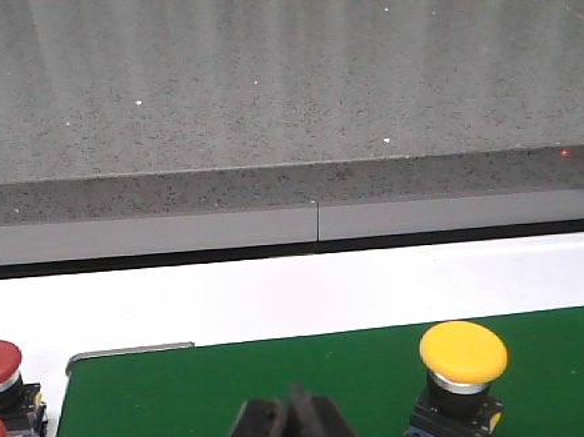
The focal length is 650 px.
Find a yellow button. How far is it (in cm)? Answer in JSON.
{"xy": [464, 352], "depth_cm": 29.6}
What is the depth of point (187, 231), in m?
0.585
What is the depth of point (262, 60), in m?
0.744
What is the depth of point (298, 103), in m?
0.644
